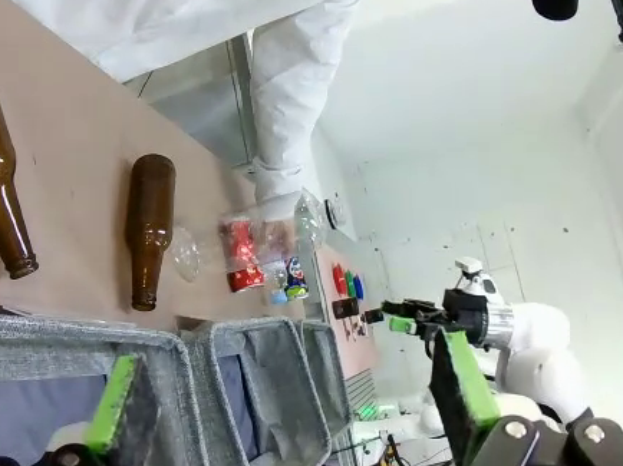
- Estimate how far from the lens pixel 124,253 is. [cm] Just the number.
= 55.1
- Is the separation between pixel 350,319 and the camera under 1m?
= no
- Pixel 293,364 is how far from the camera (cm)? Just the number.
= 78.8
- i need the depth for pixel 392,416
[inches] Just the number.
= 86.7
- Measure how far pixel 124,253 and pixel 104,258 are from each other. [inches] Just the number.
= 1.6
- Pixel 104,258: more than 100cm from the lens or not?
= no
